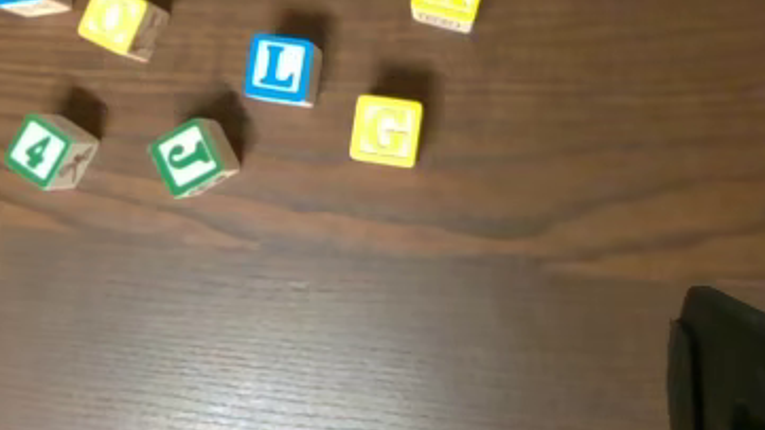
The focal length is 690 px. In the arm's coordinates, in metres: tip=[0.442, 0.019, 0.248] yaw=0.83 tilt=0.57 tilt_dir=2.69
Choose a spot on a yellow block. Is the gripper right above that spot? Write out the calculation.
Yellow block: at (386, 128)
Going straight down, the gripper lands at: (395, 243)
Gap right in the image ≈ -0.003 m
Gap up in the image ≈ 0.055 m
Image right, in the arm's axes = (cos(yaw), sin(yaw)) = (cos(0.83), sin(0.83)) = (0.675, 0.738)
Image up, in the arm's axes = (-sin(yaw), cos(yaw)) = (-0.738, 0.675)
Move = gap right × image right + gap up × image up = -0.003 × (0.675, 0.738) + 0.055 × (-0.738, 0.675) = (-0.043, 0.035) m
Target = tip + move = (0.442, 0.019) + (-0.043, 0.035) = (0.399, 0.054) m
Distance to move = √((-0.043)² + 0.035²) = 0.055 m
Lined up (within 0.02 m)? 0.055 ≥ 0.02, so no
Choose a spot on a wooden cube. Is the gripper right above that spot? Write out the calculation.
Wooden cube: at (51, 149)
Going straight down, the gripper lands at: (395, 243)
Gap right in the image ≈ -0.171 m
Gap up in the image ≈ 0.045 m
Image right, in the arm's axes = (cos(yaw), sin(yaw)) = (cos(0.83), sin(0.83)) = (0.675, 0.738)
Image up, in the arm's axes = (-sin(yaw), cos(yaw)) = (-0.738, 0.675)
Move = gap right × image right + gap up × image up = -0.171 × (0.675, 0.738) + 0.045 × (-0.738, 0.675) = (-0.149, -0.096) m
Target = tip + move = (0.442, 0.019) + (-0.149, -0.096) = (0.293, -0.077) m
Distance to move = √((-0.149)² + (-0.096)²) = 0.177 m
Lined up (within 0.02 m)? 0.177 ≥ 0.02, so no
